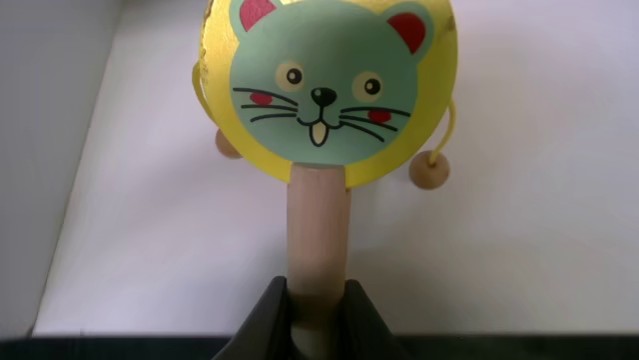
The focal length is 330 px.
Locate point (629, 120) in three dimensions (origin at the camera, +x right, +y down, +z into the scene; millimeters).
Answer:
(116, -23, 121)

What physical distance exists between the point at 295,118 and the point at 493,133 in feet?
0.290

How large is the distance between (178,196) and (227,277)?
40 millimetres

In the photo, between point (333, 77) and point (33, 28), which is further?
point (33, 28)

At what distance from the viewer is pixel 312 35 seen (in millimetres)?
71

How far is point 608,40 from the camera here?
134 millimetres

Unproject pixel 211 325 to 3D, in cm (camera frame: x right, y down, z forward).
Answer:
(-3.8, 5.1, 11.6)

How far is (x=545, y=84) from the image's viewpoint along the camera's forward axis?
0.429 feet

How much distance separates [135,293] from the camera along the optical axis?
0.123 meters

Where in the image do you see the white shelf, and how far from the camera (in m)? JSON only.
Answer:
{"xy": [539, 250], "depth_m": 0.110}

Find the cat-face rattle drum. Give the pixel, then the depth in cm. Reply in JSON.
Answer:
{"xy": [329, 89], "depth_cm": 7.5}

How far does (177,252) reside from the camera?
127 mm

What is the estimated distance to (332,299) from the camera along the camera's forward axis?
84 millimetres

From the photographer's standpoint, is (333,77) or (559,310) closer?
(333,77)

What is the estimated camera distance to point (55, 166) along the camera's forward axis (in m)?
0.136

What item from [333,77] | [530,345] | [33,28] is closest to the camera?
[333,77]

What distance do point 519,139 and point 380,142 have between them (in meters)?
0.077

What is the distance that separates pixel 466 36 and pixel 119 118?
6.42 inches

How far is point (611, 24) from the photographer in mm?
136
